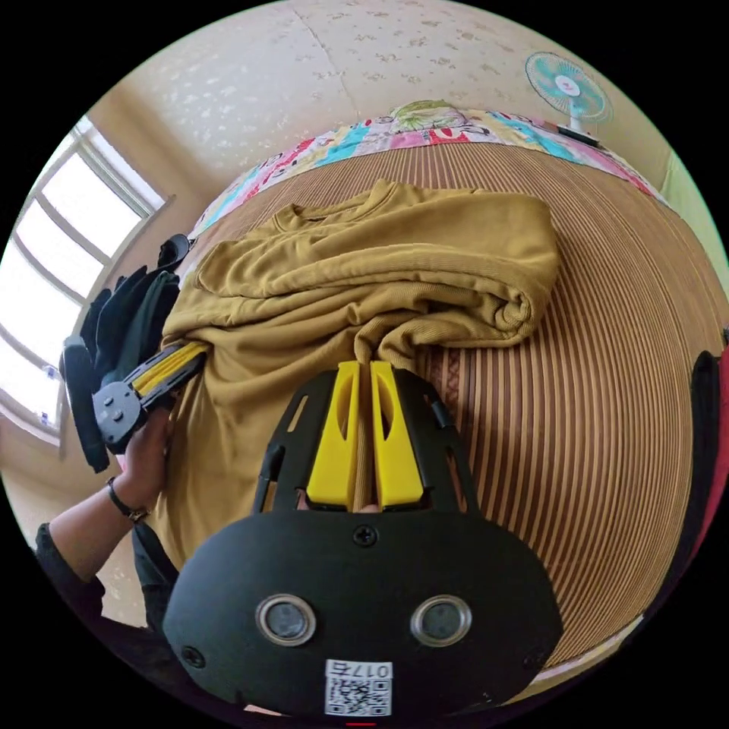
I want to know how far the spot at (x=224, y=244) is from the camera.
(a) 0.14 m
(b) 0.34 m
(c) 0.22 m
b
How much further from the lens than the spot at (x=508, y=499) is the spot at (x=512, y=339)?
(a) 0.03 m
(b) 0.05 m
a
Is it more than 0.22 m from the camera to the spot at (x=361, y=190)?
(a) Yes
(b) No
a
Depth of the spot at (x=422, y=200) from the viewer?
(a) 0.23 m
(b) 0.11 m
a
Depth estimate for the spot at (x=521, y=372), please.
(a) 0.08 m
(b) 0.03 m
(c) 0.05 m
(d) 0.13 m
d
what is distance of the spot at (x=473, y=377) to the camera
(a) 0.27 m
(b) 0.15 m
b
